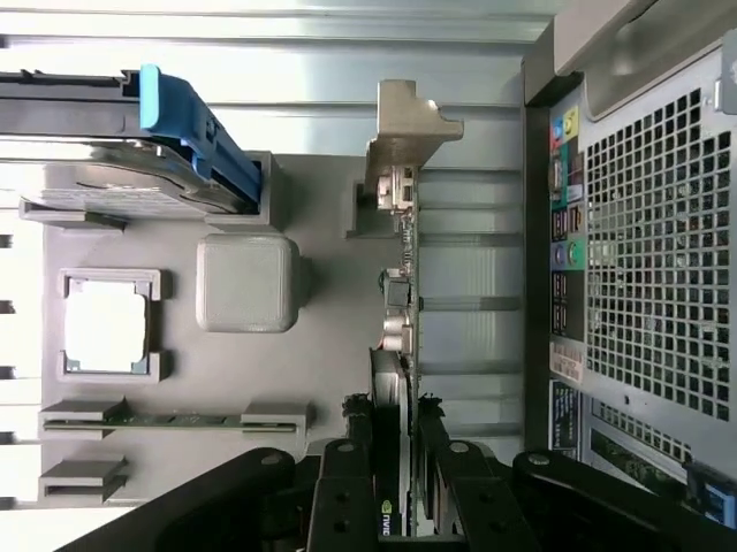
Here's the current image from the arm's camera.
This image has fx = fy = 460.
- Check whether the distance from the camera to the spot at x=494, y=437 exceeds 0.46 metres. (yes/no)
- No.
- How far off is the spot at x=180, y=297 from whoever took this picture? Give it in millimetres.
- ~266 millimetres.
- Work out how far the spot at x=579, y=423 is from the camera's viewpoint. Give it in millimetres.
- ~266 millimetres.
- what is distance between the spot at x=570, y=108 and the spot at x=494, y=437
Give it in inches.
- ~7.7 inches.
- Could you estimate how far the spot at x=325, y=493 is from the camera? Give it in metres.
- ~0.085 metres.
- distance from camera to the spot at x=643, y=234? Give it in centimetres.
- ~18.1 centimetres.
